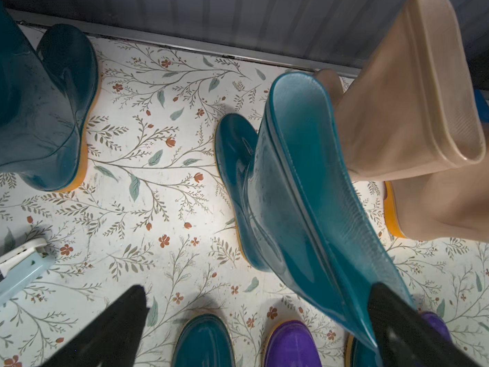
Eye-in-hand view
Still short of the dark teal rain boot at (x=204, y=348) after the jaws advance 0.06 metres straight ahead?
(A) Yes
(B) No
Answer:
(A) Yes
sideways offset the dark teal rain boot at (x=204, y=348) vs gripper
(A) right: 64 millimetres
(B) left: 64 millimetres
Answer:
(B) left: 64 millimetres
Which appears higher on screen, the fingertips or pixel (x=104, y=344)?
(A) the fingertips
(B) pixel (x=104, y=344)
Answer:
(A) the fingertips
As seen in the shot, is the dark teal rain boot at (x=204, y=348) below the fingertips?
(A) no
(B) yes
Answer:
(B) yes
